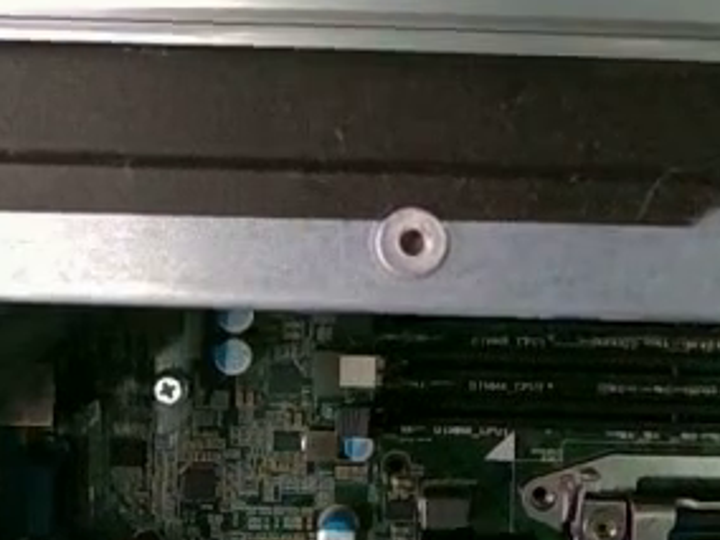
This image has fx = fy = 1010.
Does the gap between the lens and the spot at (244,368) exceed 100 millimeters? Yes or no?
yes
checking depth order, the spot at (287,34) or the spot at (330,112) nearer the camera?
the spot at (330,112)
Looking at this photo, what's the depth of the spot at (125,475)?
226 millimeters
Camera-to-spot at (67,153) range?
71 millimeters
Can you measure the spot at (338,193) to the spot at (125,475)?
170 millimeters
